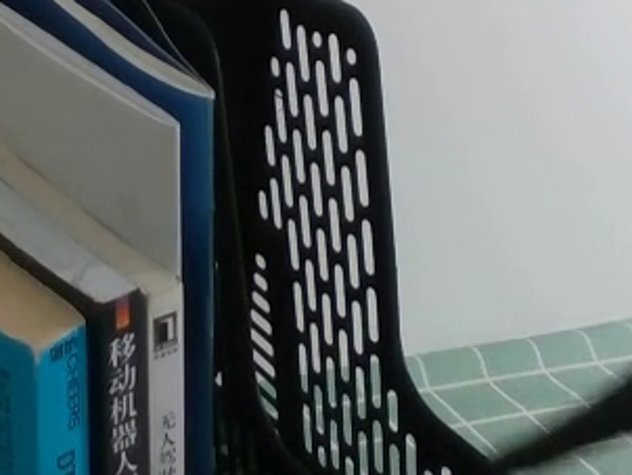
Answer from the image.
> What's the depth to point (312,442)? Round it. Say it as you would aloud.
sixty-six centimetres
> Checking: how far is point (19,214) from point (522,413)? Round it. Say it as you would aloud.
forty-nine centimetres
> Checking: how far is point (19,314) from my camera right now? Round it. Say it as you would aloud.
thirty-four centimetres
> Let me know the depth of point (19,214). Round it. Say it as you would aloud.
thirty-eight centimetres
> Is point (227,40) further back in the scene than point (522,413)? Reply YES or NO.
NO
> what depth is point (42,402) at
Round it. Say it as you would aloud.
thirty-four centimetres
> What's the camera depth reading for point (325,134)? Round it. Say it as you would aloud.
sixty-one centimetres
